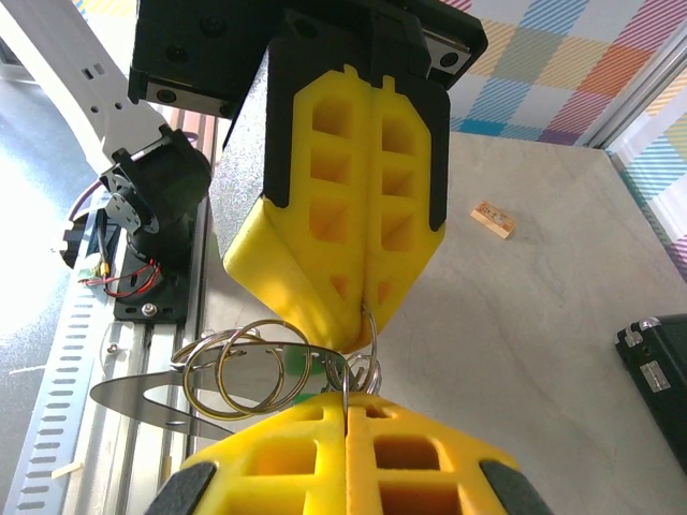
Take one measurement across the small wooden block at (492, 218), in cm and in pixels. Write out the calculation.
Physical size ~ 5.9 cm
Edges: (476, 207), (511, 231)
Apparent size = sqrt((511 - 476)**2 + (231 - 207)**2) = 42 px
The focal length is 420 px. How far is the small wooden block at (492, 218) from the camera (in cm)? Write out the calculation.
Distance = focal length * physical size / apparent size = 420 * 5.9 / 42 = 59.0 cm
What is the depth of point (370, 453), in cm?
6.6
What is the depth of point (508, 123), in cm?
80.0
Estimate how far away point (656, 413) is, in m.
0.489
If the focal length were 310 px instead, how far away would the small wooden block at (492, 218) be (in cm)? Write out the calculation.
Distance = focal length * physical size / apparent size = 310 * 5.9 / 42 = 43.5 cm
